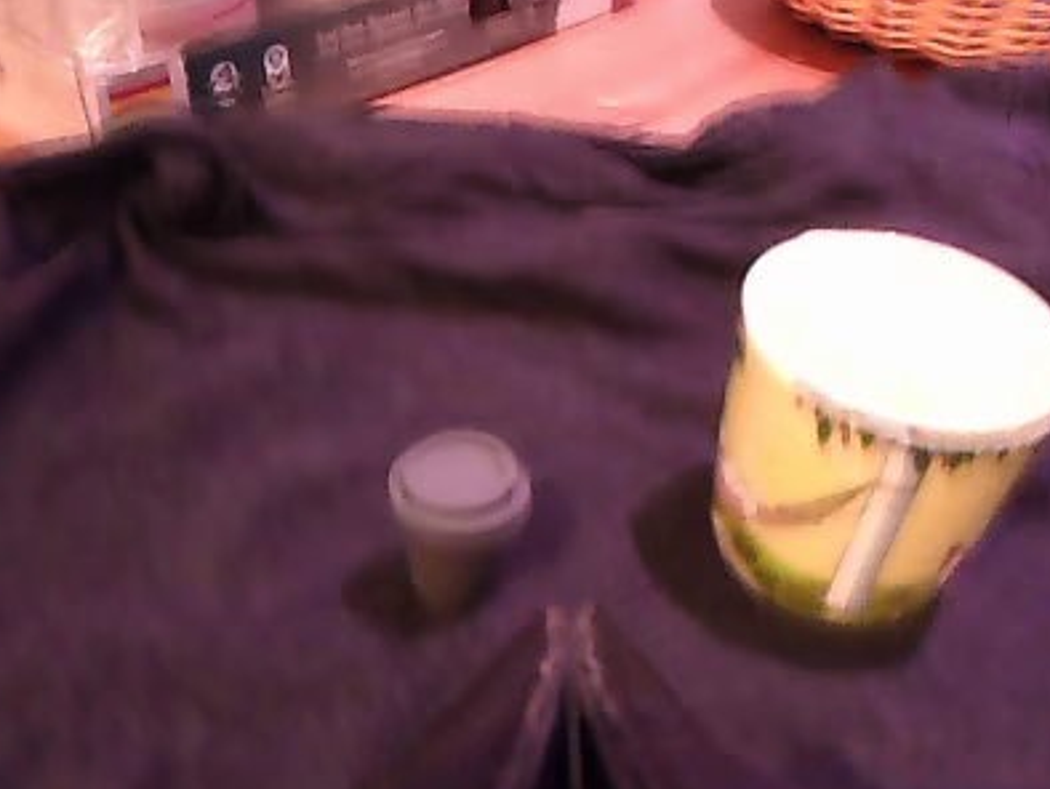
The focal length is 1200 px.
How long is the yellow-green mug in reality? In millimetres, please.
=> Approx. 110 mm
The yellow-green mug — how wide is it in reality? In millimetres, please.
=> Approx. 76 mm
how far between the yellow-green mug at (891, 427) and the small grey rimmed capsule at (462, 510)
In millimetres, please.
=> Approx. 105 mm
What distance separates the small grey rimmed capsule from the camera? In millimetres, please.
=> Approx. 299 mm
